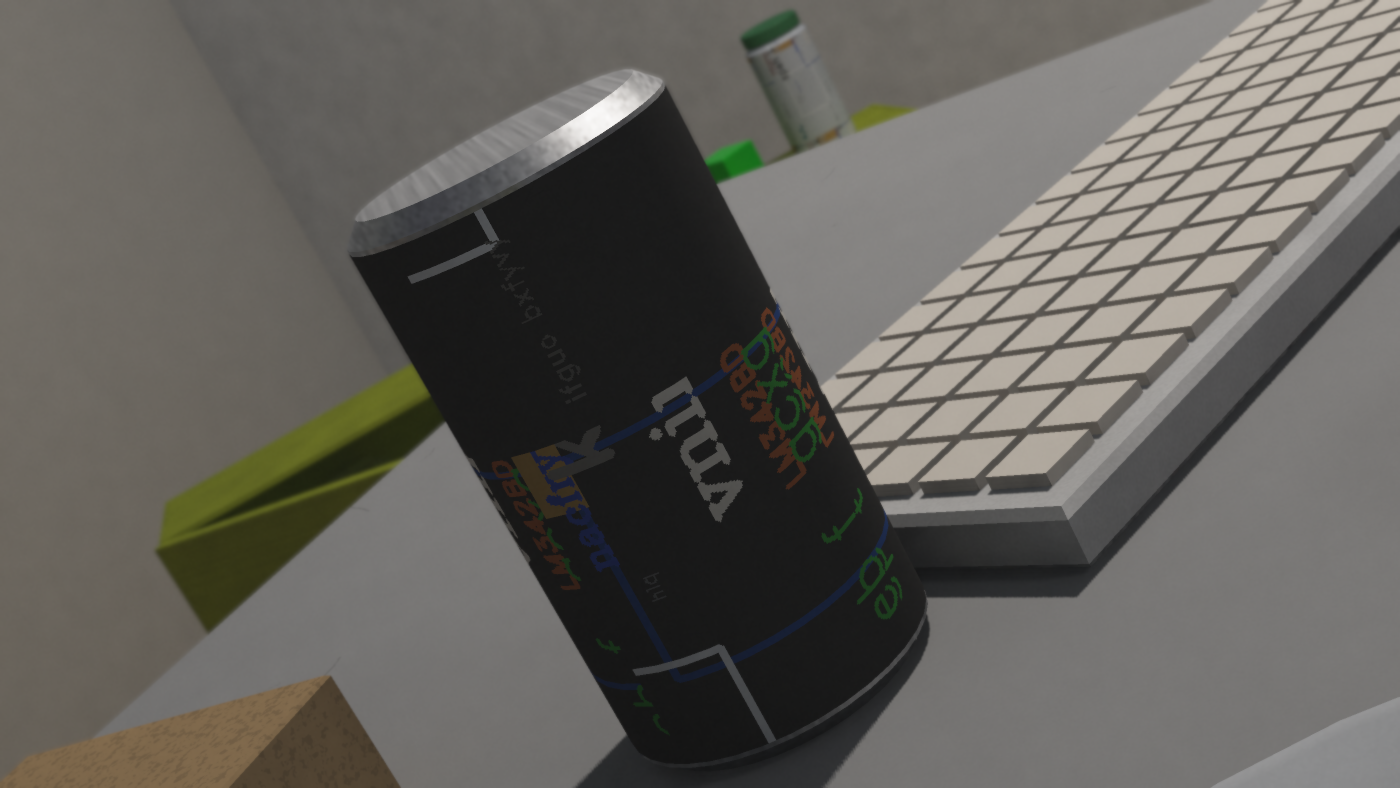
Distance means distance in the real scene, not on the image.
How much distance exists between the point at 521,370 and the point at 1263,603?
13.3 centimetres

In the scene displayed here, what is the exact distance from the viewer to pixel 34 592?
3328 millimetres

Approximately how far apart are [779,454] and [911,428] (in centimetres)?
9.1

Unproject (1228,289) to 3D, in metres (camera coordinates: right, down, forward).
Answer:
(0.115, -0.023, 0.418)

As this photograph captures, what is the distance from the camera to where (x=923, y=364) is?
0.467 meters

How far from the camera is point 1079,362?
1.366 ft

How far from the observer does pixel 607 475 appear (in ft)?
1.109

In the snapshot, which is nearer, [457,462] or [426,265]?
[426,265]

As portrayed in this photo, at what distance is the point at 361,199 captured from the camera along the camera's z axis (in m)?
3.887

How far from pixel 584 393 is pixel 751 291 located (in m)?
0.039

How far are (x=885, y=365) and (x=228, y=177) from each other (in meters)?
3.569

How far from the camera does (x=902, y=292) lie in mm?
590

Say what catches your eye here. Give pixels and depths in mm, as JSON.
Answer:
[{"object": "keyboard", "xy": [1135, 298], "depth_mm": 436}]

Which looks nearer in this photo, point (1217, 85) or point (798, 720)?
point (798, 720)

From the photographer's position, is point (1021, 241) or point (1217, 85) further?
point (1217, 85)

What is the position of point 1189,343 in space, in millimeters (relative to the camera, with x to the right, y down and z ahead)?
(103, -11, 405)

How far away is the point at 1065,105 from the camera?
0.703 meters

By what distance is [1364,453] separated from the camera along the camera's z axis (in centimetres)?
35.5
